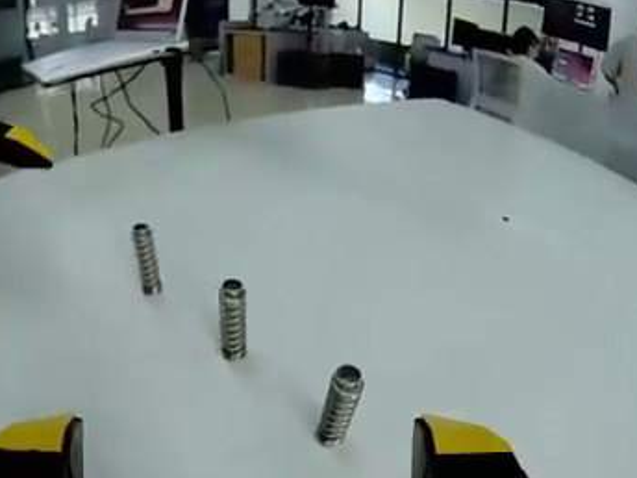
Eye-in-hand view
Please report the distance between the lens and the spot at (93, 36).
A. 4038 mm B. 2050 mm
A
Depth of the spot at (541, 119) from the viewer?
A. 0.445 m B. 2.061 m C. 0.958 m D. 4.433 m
C
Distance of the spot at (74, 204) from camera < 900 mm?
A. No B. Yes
B
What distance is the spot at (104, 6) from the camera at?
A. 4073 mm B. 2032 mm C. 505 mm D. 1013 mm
A
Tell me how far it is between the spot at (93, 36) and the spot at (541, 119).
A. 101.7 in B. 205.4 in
B
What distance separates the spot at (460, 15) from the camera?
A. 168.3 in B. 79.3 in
A
